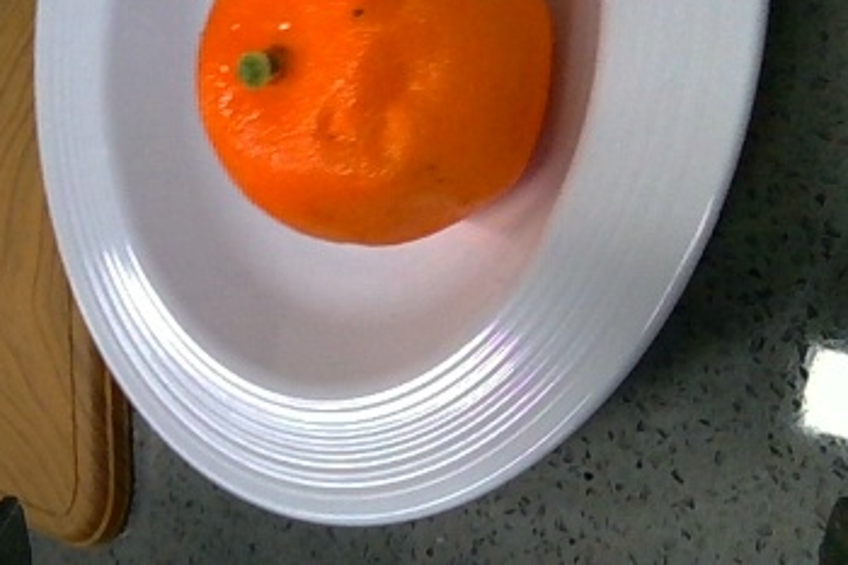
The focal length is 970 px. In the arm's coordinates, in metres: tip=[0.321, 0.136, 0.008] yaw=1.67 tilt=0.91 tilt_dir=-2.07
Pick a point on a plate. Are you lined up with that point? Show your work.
Plate: at (616, 297)
Where the gripper would land, going straight down: (808, 409)
Gap right in the image ~ -0.021 m
Gap up in the image ~ 0.020 m
Image right, in the arm's axes = (cos(yaw), sin(yaw)) = (cos(1.67), sin(1.67)) = (-0.099, 0.995)
Image up, in the arm's axes = (-sin(yaw), cos(yaw)) = (-0.995, -0.099)
Move = gap right * image right + gap up * image up = -0.021 * (-0.099, 0.995) + 0.020 * (-0.995, -0.099) = (-0.018, -0.023) m
Target = tip + move = (0.321, 0.136) + (-0.018, -0.023) = (0.303, 0.113) m
Length of the move = sqrt((-0.018)**2 + (-0.023)**2) = 0.029 m
Lined up (within 0.02 m)? 0.029 >= 0.02, so no
